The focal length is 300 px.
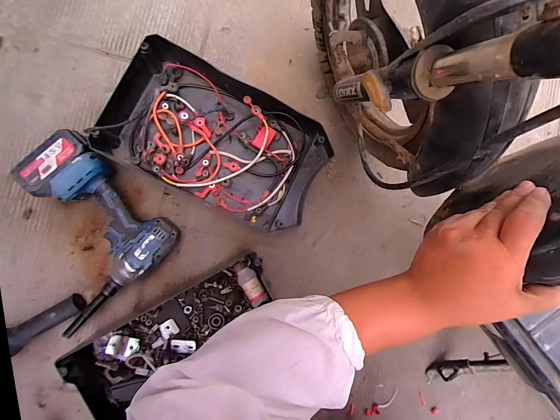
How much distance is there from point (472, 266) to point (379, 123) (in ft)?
1.068

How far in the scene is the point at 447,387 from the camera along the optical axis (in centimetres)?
59.6

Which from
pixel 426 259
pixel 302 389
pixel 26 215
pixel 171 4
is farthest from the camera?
pixel 171 4

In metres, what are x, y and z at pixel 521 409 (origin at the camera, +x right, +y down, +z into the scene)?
(0.510, 0.421, 0.620)

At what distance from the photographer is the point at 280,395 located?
242mm

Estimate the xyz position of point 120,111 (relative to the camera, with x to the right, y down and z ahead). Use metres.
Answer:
(-0.275, -0.171, 0.518)

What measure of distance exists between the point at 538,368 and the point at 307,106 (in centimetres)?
52.1

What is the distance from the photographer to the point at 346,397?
259mm

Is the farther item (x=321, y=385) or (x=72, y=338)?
(x=72, y=338)

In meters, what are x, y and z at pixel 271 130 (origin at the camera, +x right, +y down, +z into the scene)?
(-0.015, -0.147, 0.546)

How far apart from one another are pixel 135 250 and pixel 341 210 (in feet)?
1.221

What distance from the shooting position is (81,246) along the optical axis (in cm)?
53.0

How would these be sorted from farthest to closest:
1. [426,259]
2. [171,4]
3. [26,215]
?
[171,4], [26,215], [426,259]

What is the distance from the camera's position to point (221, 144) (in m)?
0.551

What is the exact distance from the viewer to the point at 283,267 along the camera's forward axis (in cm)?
56.9

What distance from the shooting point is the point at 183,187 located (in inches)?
21.05

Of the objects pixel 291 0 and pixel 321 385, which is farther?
pixel 291 0

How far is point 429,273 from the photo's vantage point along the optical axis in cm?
26.1

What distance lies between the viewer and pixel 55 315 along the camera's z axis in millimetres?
495

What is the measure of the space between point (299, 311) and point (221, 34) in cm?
54.0

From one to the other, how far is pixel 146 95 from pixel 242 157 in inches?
8.05

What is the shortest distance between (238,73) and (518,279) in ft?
1.760

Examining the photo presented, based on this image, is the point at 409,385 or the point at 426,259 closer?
the point at 426,259
